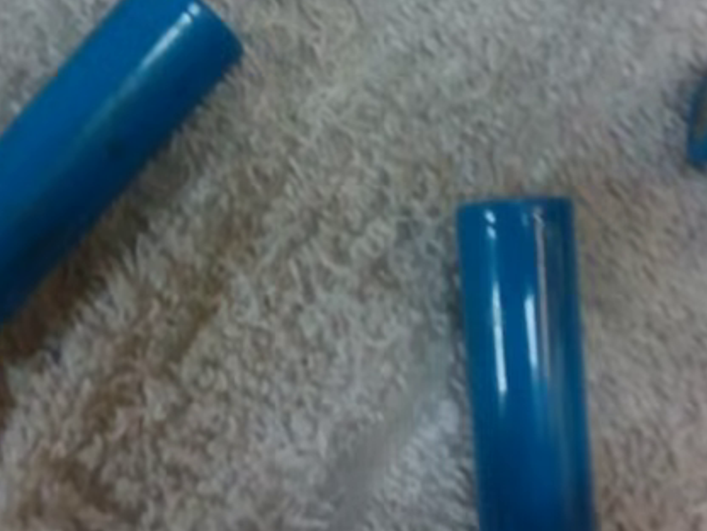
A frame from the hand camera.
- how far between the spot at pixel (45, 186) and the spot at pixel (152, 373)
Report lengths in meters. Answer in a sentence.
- The distance of the spot at pixel (45, 186) from the spot at pixel (152, 373) is about 0.033 m.
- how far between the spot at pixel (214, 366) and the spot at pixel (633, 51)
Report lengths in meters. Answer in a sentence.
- The distance of the spot at pixel (214, 366) from the spot at pixel (633, 51) is about 0.084 m.
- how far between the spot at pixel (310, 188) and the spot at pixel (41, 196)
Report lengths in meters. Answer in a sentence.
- The distance of the spot at pixel (310, 188) from the spot at pixel (41, 196) is about 0.040 m.
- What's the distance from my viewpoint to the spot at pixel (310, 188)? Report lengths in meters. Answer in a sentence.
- In this image, the depth of the spot at pixel (310, 188) is roughly 0.166 m.
